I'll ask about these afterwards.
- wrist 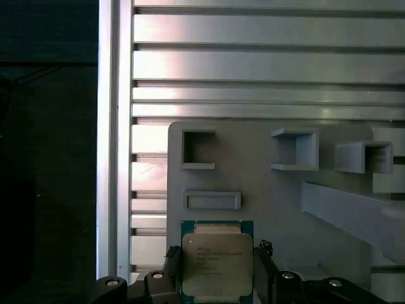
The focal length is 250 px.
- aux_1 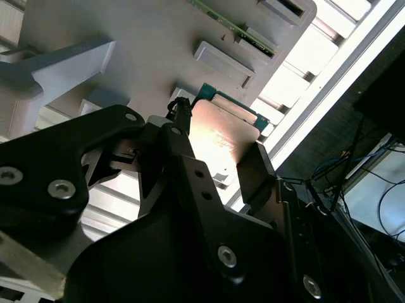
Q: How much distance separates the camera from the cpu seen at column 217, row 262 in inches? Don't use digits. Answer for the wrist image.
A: Six inches
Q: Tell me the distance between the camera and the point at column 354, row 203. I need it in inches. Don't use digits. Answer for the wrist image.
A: Seven inches
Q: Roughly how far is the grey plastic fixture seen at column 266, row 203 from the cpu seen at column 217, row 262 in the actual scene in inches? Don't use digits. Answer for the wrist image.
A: Five inches
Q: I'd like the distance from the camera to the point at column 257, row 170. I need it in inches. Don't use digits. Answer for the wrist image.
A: Ten inches
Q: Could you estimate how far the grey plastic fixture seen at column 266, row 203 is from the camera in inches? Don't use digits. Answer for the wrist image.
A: Ten inches
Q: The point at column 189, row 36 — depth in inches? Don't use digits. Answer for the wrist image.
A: Eleven inches
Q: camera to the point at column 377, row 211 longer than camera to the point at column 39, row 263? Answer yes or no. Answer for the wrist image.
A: No
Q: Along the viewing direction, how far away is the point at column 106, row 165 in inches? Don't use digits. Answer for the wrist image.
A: Eleven inches
